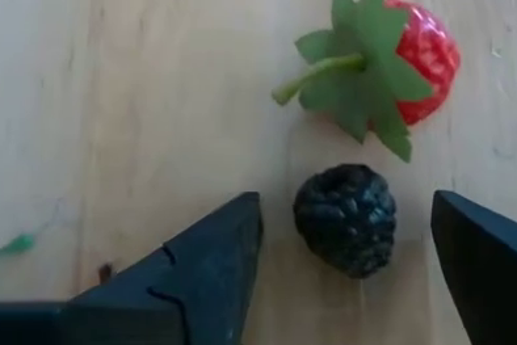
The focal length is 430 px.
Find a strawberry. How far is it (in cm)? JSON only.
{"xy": [412, 57], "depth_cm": 8.8}
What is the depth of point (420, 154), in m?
0.113
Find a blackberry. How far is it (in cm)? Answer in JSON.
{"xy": [347, 219], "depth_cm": 9.5}
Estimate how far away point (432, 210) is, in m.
0.113
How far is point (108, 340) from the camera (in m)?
0.040
